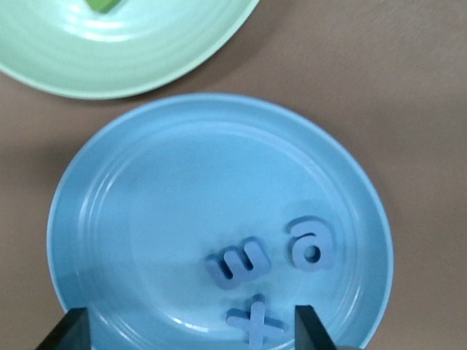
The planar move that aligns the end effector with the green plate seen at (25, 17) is 9.6 cm left and 14.8 cm up.
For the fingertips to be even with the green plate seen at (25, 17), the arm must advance 5.0 cm.
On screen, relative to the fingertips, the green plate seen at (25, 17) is higher.
